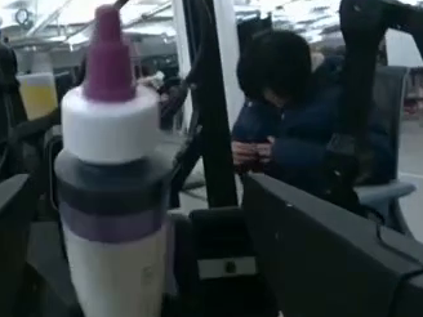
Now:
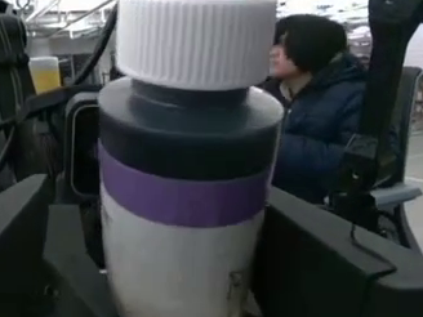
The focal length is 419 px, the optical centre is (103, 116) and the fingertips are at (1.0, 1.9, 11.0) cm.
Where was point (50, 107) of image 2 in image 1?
[37, 133]
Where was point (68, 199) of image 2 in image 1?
[50, 214]
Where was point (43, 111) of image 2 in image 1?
[30, 137]
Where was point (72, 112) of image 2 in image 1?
[49, 144]
